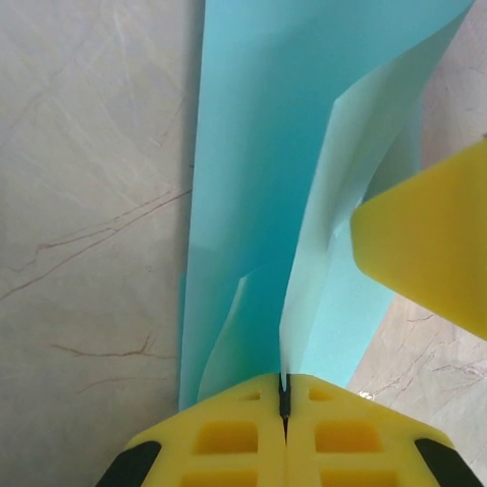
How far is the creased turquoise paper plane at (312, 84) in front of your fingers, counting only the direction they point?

~42 millimeters

